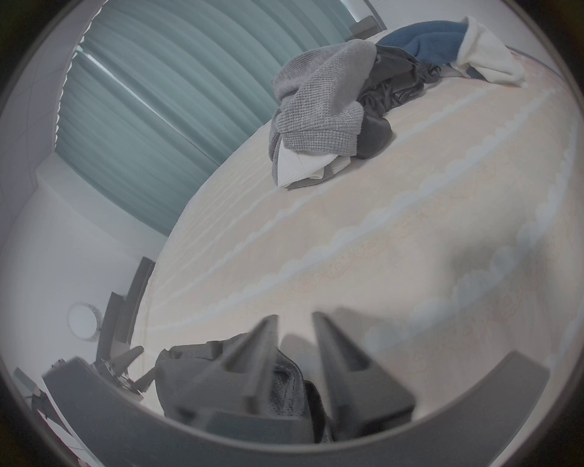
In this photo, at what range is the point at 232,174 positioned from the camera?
21.93 inches

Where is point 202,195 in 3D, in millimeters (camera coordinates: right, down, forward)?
(-500, -211, 801)

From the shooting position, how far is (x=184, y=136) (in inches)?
44.89

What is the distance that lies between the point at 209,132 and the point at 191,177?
0.558m

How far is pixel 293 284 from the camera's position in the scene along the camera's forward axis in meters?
0.134

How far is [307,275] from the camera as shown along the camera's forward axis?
12.9 cm

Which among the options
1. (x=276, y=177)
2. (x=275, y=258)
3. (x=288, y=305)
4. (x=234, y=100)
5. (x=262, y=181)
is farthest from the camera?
(x=234, y=100)

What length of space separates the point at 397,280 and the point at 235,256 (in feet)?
0.652

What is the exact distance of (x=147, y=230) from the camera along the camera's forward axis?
188.8cm

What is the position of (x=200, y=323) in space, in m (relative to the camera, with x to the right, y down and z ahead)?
(-0.134, 0.132, 0.193)

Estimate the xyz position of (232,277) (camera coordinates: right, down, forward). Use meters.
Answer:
(-0.078, 0.058, 0.196)

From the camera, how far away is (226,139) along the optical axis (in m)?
1.228

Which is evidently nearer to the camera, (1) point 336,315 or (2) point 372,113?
(1) point 336,315

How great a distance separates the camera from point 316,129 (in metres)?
0.127

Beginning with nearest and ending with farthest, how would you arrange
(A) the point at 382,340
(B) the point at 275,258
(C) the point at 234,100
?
1. (A) the point at 382,340
2. (B) the point at 275,258
3. (C) the point at 234,100

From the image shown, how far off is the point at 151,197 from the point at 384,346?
244.4 cm

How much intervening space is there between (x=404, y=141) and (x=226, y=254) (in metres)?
0.285

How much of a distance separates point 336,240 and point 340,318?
61 mm

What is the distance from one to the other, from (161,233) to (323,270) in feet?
9.411

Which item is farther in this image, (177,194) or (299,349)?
(177,194)

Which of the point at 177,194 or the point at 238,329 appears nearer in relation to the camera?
the point at 238,329

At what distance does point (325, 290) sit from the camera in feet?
0.369

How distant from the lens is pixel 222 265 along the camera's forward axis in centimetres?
23.1
